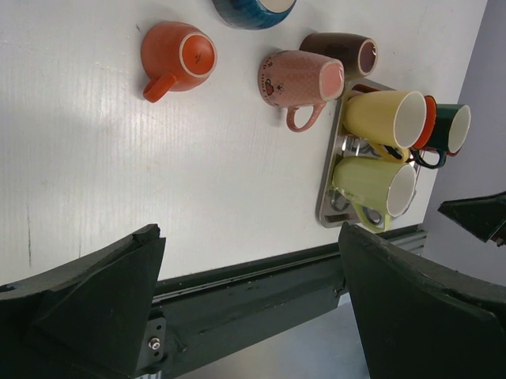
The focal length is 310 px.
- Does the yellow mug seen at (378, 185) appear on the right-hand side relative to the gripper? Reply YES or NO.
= YES
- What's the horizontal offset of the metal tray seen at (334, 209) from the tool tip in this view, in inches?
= 5.7 to the right
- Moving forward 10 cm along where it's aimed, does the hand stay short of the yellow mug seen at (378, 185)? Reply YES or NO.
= YES
